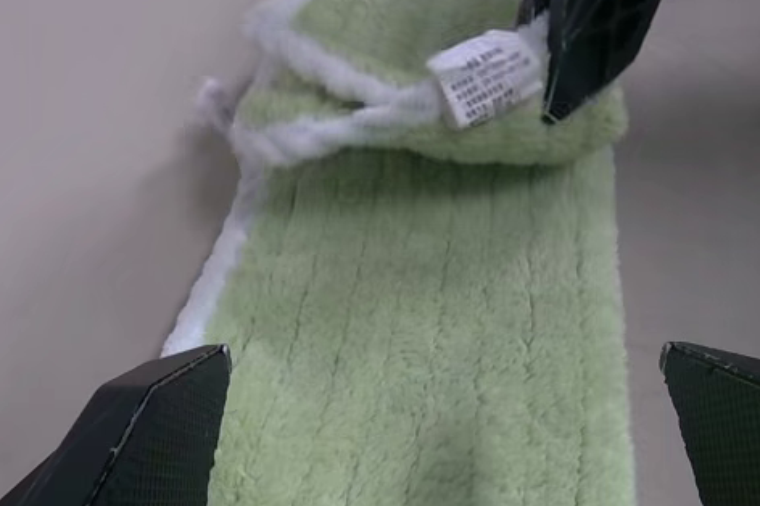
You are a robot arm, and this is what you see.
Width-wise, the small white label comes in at 20 millimeters.
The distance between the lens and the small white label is 162 millimeters.
